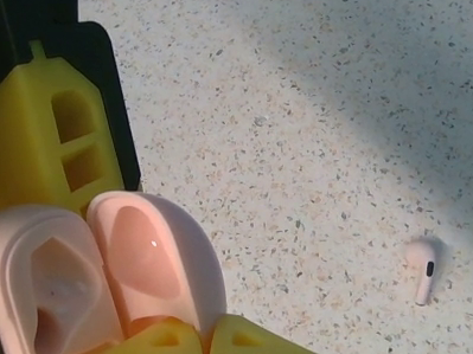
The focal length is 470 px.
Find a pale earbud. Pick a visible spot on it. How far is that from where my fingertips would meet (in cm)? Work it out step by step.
Where the fingertips would meet: at (207, 341), depth ≈ 9.3 cm
Pale earbud: at (421, 252), depth ≈ 24.1 cm
Forward = object depth - fingertip depth = 24.1 - 9.3 = 14.8 cm
Right of the fingertips ≈ 11.4 cm
Down from the fingertips ≈ 0.9 cm
Distance = sqrt(forward^2 + right^2 + down^2) = sqrt(14.8^2 + 11.4^2 + 0.9^2) = 18.7 cm
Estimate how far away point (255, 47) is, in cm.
32.4
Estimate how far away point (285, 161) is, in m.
0.290
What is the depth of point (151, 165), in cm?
31.8
